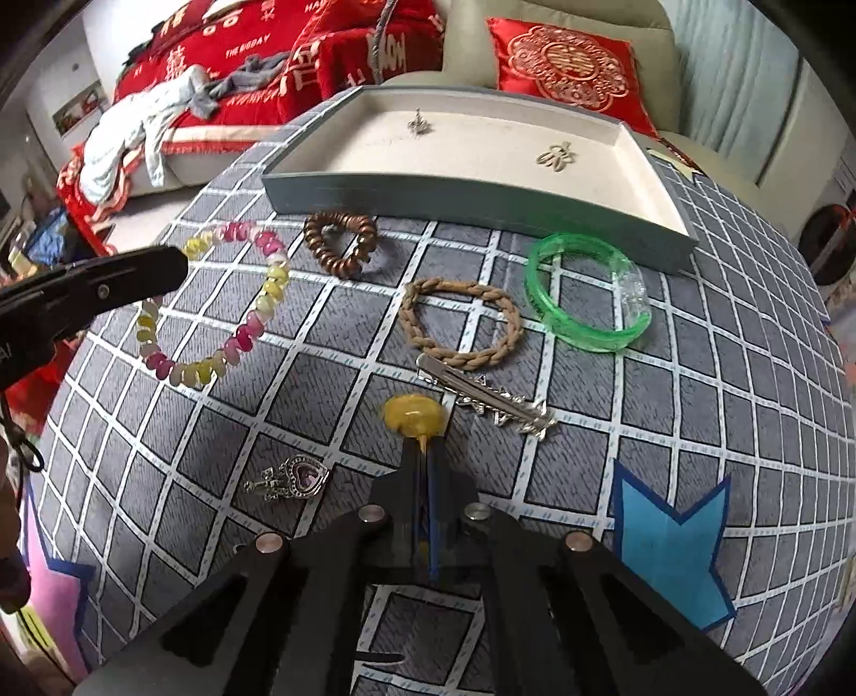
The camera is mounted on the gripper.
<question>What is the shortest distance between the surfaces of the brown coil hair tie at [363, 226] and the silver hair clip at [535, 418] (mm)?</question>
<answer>55</answer>
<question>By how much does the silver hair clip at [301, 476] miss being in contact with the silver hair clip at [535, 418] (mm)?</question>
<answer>56</answer>
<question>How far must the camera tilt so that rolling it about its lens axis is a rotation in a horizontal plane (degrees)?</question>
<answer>30</answer>
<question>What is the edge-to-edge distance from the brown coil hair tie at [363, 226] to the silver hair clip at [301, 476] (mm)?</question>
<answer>91</answer>
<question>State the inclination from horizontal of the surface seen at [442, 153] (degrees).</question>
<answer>0</answer>
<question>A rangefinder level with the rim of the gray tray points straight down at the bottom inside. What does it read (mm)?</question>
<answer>31</answer>
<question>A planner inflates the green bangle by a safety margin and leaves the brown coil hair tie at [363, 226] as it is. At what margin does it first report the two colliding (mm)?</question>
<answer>76</answer>
